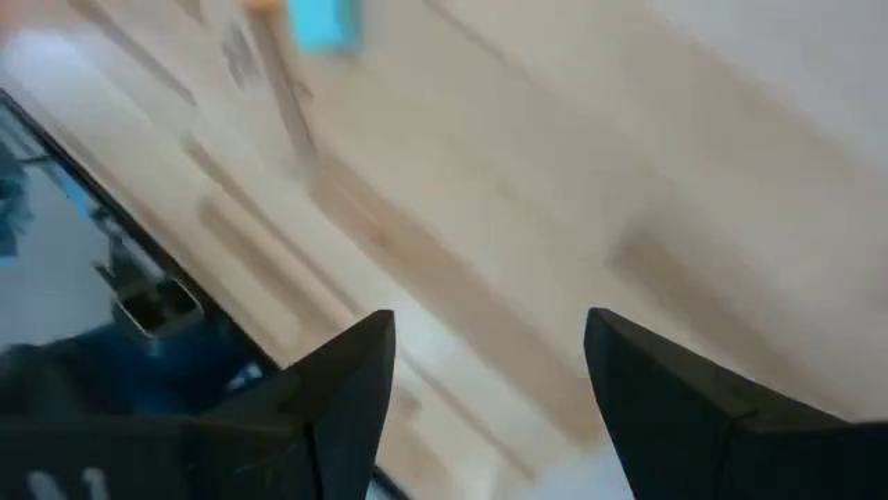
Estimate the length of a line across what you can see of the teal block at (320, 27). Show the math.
Actual span ≈ 3.4 cm
Opposite edges: (292, 27), (361, 27)
Apparent span = 361 - 292 = 69 px
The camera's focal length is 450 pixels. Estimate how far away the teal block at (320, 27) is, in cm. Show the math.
Distance from the camera = focal length × actual span / apparent span = 450 × 3.4 / 69 = 22.2 cm
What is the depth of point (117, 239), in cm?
36.5
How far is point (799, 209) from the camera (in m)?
0.162
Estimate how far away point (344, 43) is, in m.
0.217
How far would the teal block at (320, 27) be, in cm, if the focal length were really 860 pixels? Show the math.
Distance from the camera = focal length × actual span / apparent span = 860 × 3.4 / 69 = 42.4 cm
